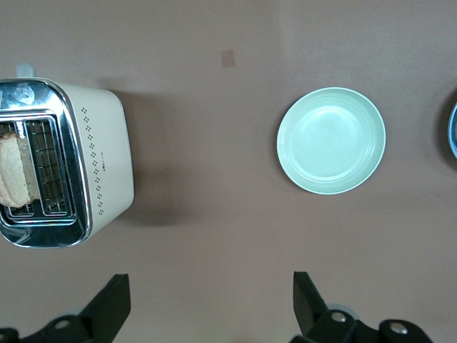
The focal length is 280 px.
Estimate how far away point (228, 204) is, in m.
0.576
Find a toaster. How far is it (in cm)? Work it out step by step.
Pixel: (70, 126)
Opposite edges: (66, 84), (66, 246)
Span in pixels = 246 − 84 = 162 px
True span ≈ 23.9 cm
Depth = focal length × true span / span in pixels = 280 × 23.9 / 162 = 41.3 cm
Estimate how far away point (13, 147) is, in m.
0.377
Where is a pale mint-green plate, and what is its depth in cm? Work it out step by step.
Pixel: (332, 131)
Opposite edges: (277, 140), (385, 140)
Span in pixels = 385 − 277 = 108 px
True span ≈ 20.0 cm
Depth = focal length × true span / span in pixels = 280 × 20.0 / 108 = 51.9 cm
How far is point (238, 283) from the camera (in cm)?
61.3
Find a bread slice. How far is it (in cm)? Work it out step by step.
Pixel: (18, 192)
Opposite edges: (19, 138), (19, 206)
Span in pixels = 206 − 138 = 68 px
True span ≈ 9.6 cm
Depth = focal length × true span / span in pixels = 280 × 9.6 / 68 = 39.5 cm
